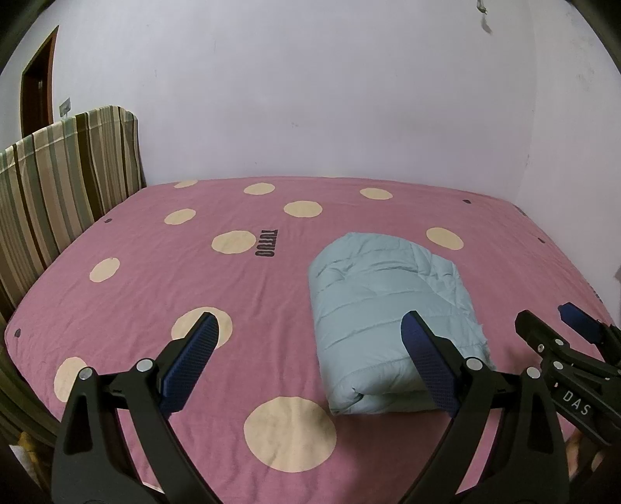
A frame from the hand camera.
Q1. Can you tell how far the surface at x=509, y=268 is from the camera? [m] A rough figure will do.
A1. In this image, the depth of the surface at x=509, y=268 is roughly 0.44 m.

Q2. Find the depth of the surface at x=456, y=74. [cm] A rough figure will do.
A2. From where the picture was taken, the surface at x=456, y=74 is about 59 cm away.

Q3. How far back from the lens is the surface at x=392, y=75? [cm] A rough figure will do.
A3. The camera is separated from the surface at x=392, y=75 by 64 cm.

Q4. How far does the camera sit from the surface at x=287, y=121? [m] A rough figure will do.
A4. Measured from the camera, the surface at x=287, y=121 is 0.79 m away.

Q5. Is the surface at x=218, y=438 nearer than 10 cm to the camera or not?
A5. nope

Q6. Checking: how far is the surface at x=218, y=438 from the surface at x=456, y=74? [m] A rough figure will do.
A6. Measured in 3D, the distance from the surface at x=218, y=438 to the surface at x=456, y=74 is 1.18 m.

